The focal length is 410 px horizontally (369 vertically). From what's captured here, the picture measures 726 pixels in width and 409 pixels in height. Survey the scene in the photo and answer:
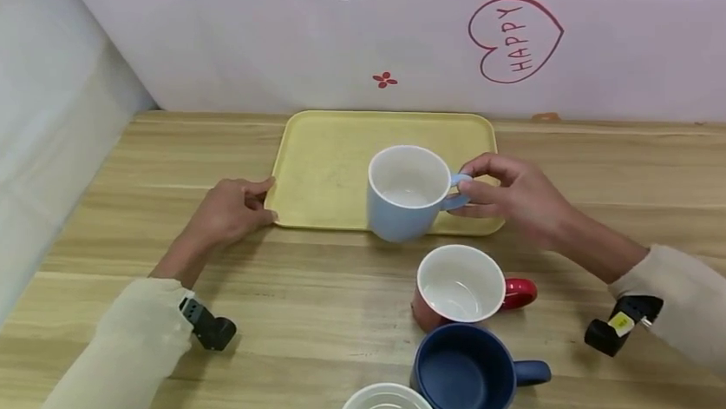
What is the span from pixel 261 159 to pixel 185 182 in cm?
11.0

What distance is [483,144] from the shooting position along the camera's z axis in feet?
1.91

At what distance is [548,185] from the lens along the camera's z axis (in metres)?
0.39

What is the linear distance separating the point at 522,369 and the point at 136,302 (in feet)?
1.09

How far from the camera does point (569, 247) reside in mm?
383

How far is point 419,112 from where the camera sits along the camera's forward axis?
610mm

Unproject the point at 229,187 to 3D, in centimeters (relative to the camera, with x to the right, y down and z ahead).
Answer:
(-15.1, -2.2, 47.1)

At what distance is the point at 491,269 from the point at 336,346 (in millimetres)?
185

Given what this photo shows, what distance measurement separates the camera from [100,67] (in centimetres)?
55.0

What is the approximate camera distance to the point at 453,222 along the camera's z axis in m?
0.51

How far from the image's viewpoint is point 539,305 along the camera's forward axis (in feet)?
1.53

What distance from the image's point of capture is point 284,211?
0.54 metres

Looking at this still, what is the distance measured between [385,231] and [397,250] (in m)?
0.06

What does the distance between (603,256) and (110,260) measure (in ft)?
1.80

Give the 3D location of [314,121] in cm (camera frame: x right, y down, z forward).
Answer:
(-7.2, -13.9, 60.6)

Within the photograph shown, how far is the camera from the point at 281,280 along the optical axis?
494mm

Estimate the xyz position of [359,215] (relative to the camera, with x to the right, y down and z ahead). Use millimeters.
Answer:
(-5, 14, 539)

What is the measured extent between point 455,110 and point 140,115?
502 mm
